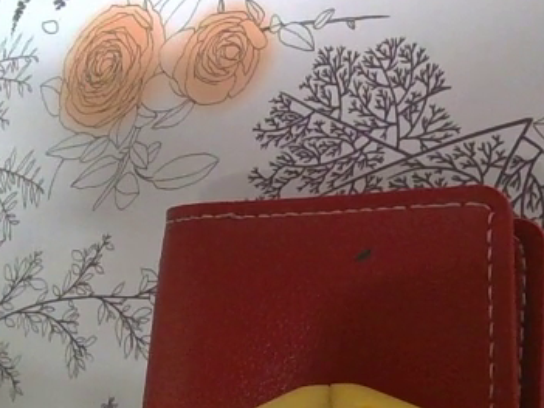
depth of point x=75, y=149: 6.1 in.
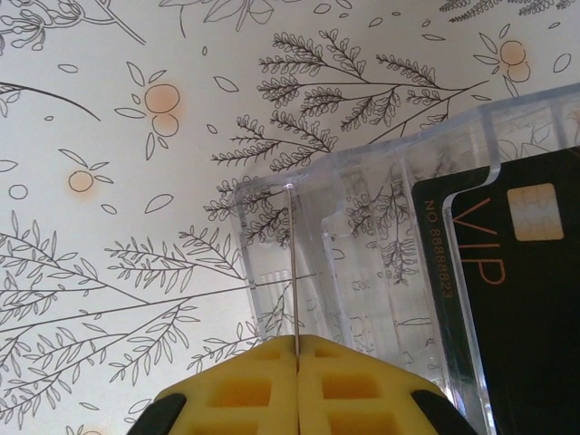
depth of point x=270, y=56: 5.3 in.
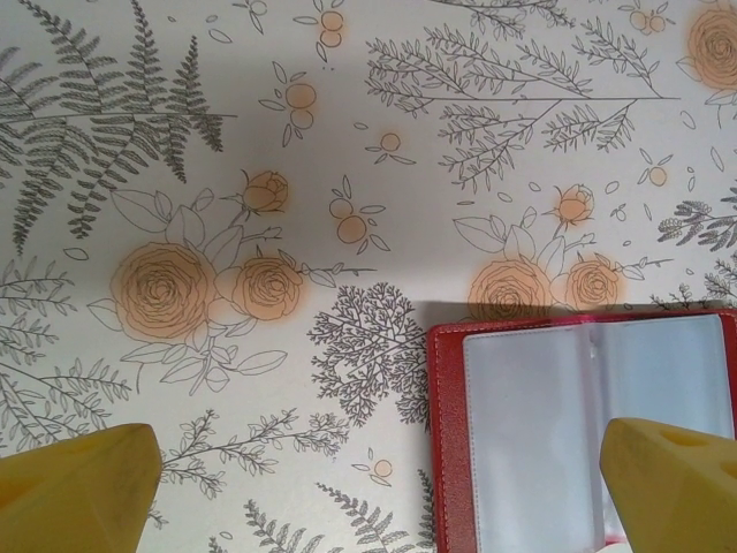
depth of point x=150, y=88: 7.2 in.
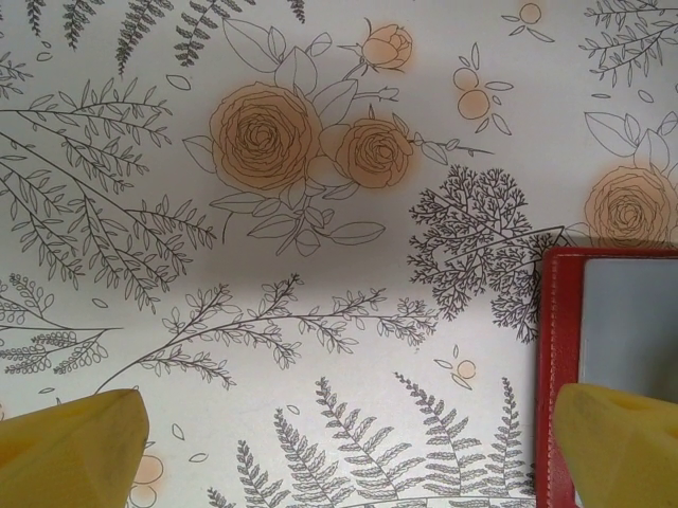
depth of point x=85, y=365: 5.8 in.
